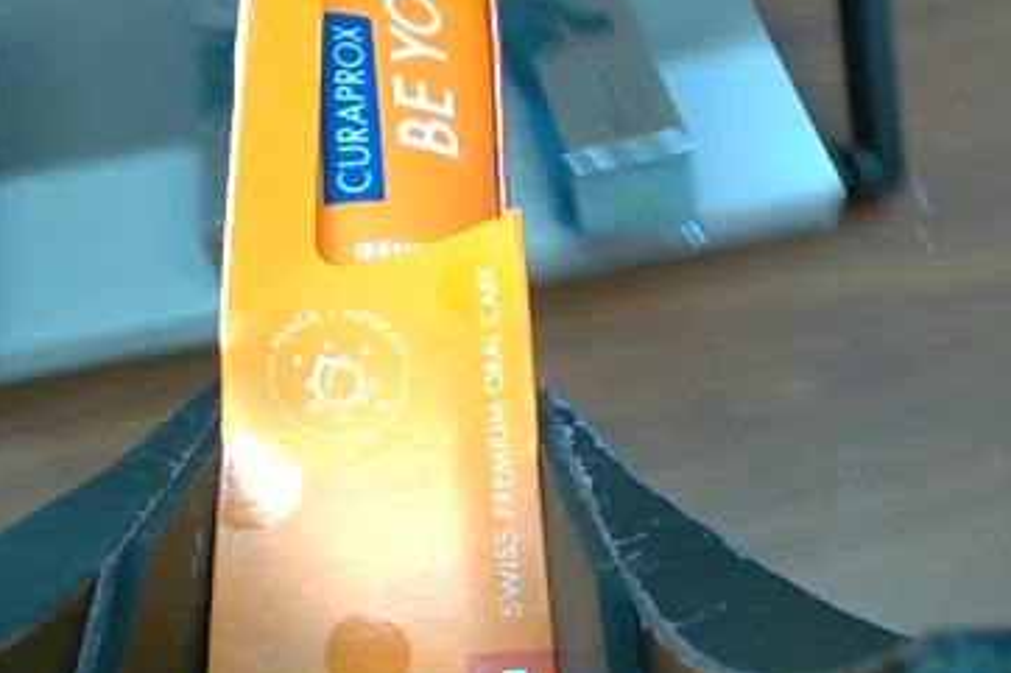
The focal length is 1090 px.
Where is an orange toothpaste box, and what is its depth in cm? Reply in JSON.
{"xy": [384, 624], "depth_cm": 11.5}
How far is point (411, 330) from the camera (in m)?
0.130
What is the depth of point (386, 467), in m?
0.122
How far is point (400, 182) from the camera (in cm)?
14.0
